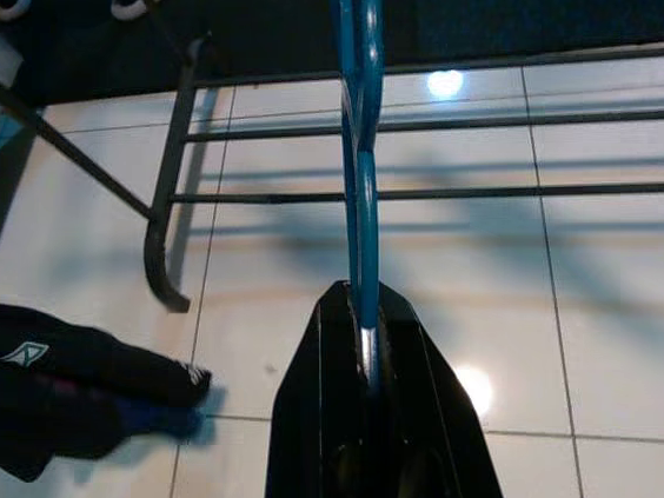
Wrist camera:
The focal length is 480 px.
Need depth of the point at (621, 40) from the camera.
About 78.7 cm.
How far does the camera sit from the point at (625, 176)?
About 71.4 cm.
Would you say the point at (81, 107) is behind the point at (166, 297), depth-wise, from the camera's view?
Yes.
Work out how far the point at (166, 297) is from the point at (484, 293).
About 46.3 cm.
